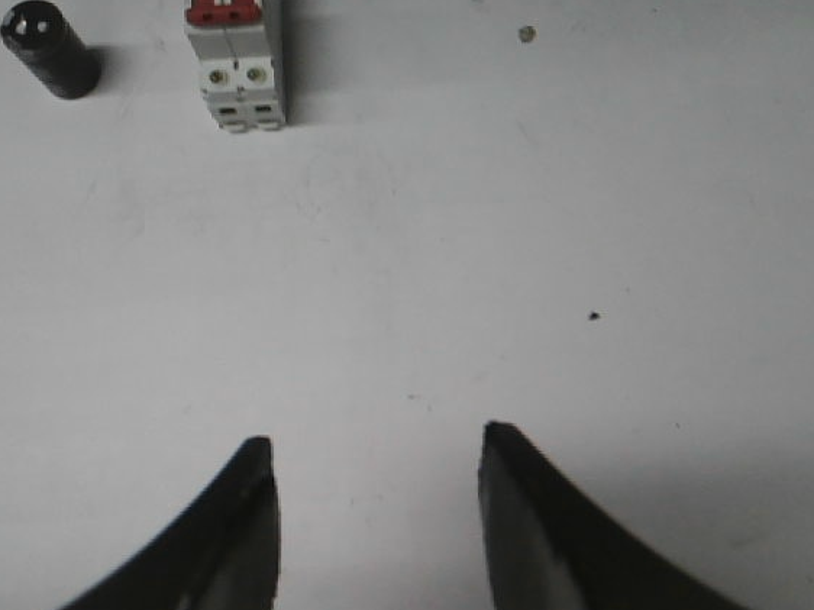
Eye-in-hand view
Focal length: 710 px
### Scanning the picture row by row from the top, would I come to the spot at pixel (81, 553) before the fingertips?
No.

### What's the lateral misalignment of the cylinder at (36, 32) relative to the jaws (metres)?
Left by 0.162 metres.

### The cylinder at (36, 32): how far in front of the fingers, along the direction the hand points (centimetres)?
~25.9 centimetres.

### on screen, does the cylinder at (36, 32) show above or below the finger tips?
Above.

